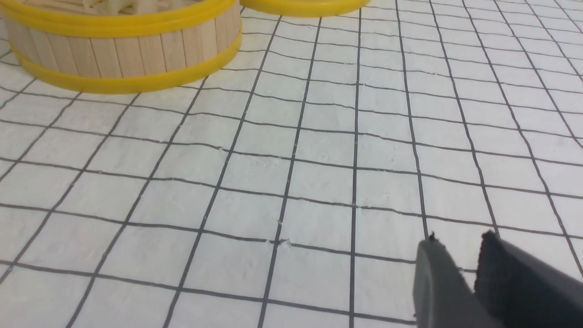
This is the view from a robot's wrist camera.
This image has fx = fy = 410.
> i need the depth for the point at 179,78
about 14.7 in
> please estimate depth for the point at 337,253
about 10.1 in
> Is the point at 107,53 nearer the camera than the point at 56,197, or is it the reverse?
the point at 56,197
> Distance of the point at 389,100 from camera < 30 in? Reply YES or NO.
YES
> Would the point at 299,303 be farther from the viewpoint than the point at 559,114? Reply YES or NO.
NO
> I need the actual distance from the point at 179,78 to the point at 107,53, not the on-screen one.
about 2.4 in
